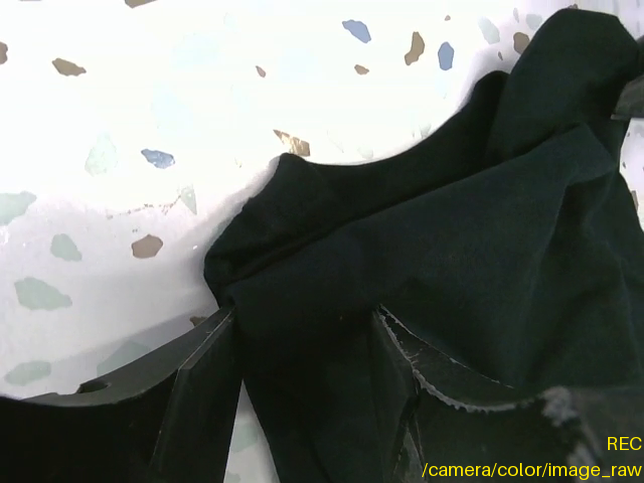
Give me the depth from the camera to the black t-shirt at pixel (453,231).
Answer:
about 0.167 meters
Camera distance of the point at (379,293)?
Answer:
about 0.157 meters
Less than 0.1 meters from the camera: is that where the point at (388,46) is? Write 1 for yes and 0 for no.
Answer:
0
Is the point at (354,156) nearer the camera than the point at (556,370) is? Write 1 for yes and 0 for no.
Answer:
1
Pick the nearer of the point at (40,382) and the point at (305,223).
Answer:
the point at (40,382)
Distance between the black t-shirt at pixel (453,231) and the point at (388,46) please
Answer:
about 0.096 meters
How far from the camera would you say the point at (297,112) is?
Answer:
about 0.166 meters
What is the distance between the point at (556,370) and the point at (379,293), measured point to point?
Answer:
about 0.134 meters
